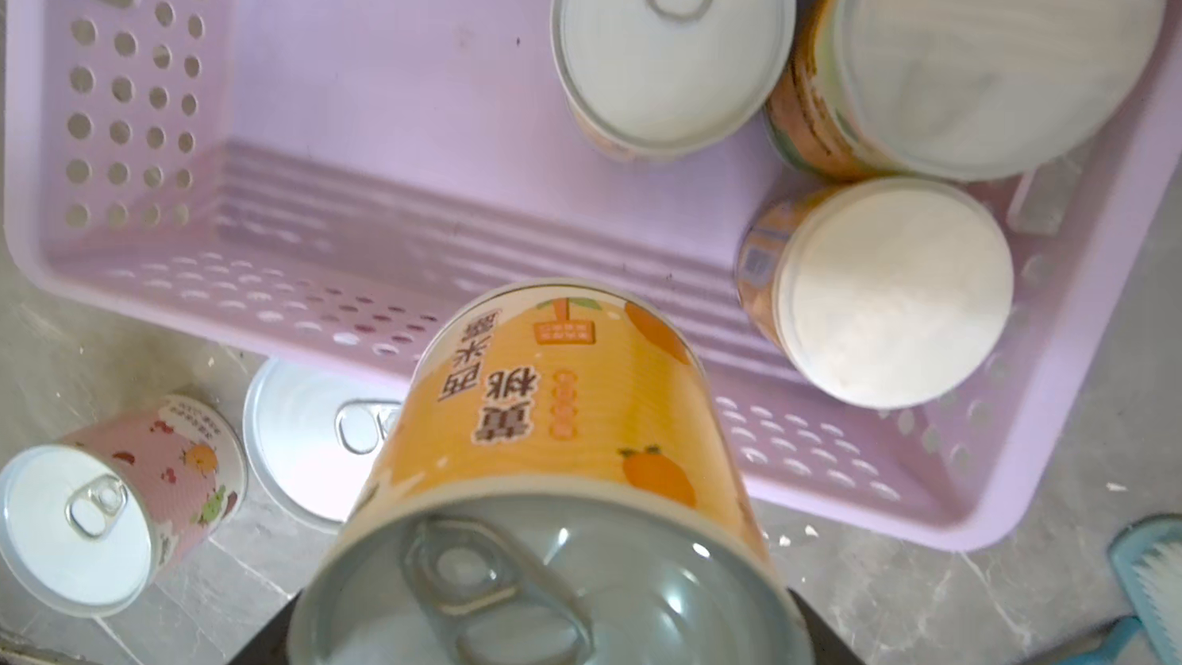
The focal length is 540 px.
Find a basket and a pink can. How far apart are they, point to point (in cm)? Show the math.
Basket: at (302, 156), depth ~ 25.3 cm
Pink can: at (105, 500), depth ~ 23.0 cm
Difference in the image plane ~ 16.2 cm
Depth difference = 25.3 - 23.0 = 2.3 cm
Straight-line distance = sqrt(difference in the image plane**2 + depth difference**2) = sqrt(16.2**2 + 2.3**2) = 16.4 cm
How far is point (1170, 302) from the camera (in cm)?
22.1
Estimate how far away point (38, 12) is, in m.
0.172
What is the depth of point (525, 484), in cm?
6.5
